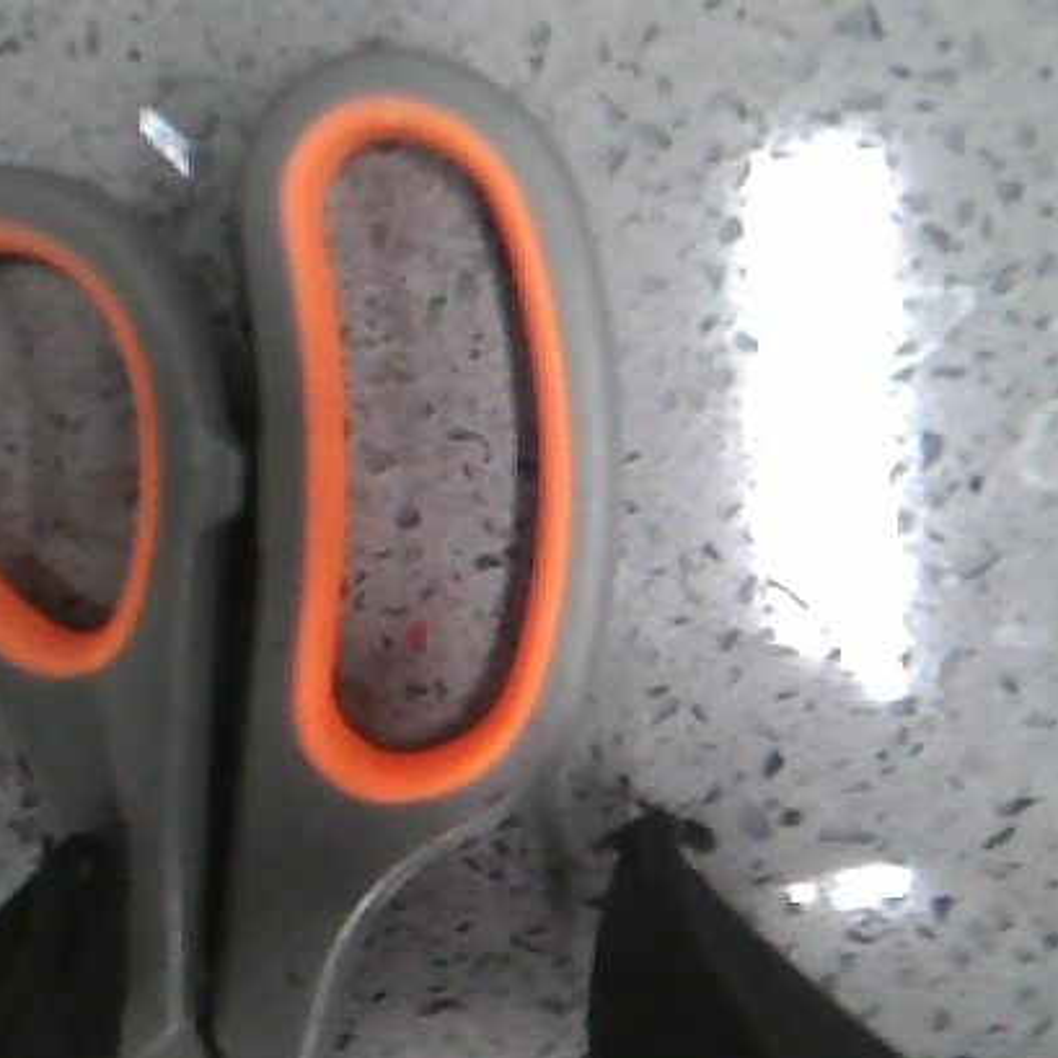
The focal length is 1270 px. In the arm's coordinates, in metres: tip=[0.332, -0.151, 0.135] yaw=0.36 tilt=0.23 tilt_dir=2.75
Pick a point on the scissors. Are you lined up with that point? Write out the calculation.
Scissors: pixel (252, 826)
Going straight down, the gripper lands at: (371, 901)
Error right in the image ≈ -0.011 m
Error up in the image ≈ 0.006 m
Image right, in the arm's axes = (cos(yaw), sin(yaw)) = (cos(0.36), sin(0.36)) = (0.936, 0.352)
Image up, in the arm's axes = (-sin(yaw), cos(yaw)) = (-0.352, 0.936)
Move = error right × image right + error up × image up = -0.011 × (0.936, 0.352) + 0.006 × (-0.352, 0.936) = (-0.012, 0.002) m
Target = tip + move = (0.332, -0.151) + (-0.012, 0.002) = (0.320, -0.149) m
Length of the move = √((-0.012)² + 0.002²) = 0.012 m
Lined up (within 0.02 m)? 0.012 < 0.02, so yes
